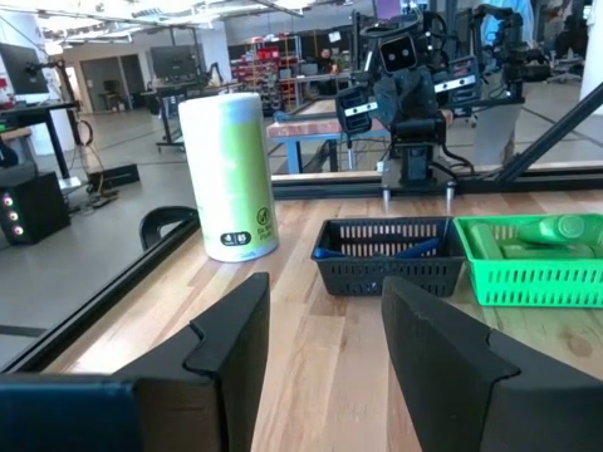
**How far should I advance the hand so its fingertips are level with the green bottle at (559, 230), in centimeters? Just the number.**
31.6

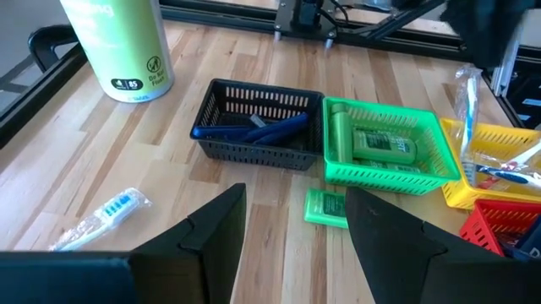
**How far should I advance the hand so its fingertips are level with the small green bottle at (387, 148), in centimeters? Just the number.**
22.5

